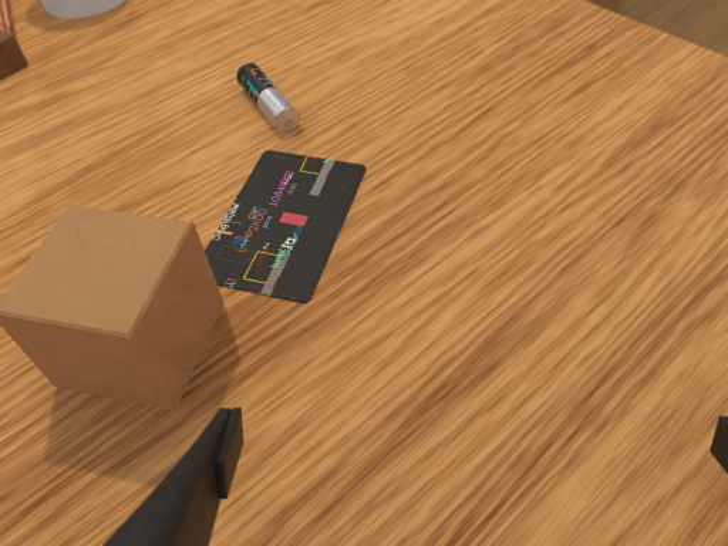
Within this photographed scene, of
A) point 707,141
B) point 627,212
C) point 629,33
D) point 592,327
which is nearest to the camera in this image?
point 592,327

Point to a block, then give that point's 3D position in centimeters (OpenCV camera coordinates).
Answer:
(115, 306), at (-7.7, 1.0, 19.4)

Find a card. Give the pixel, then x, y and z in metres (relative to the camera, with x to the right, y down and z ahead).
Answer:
(283, 225), at (-0.036, -0.021, 0.280)

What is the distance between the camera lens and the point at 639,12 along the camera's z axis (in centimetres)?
161.1

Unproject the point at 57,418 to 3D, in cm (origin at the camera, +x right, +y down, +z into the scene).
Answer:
(-11.1, 5.3, 22.5)

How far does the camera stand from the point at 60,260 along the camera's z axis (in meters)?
0.207

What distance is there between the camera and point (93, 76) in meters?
0.366

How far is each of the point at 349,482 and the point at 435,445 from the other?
0.032 metres

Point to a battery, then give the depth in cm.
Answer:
[268,97], 32.0 cm

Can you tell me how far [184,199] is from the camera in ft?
0.968

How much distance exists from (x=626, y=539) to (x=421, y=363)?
0.283ft

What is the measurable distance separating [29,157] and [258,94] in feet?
0.400

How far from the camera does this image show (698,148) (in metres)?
0.299

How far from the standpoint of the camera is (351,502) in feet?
0.658

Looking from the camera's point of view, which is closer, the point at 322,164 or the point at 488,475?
the point at 488,475

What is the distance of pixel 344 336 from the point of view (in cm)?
24.1

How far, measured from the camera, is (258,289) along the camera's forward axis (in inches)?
10.12

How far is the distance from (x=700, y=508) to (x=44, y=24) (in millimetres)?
446

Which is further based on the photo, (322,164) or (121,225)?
(322,164)

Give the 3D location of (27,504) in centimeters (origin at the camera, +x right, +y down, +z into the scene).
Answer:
(-11.1, 7.6, 20.6)
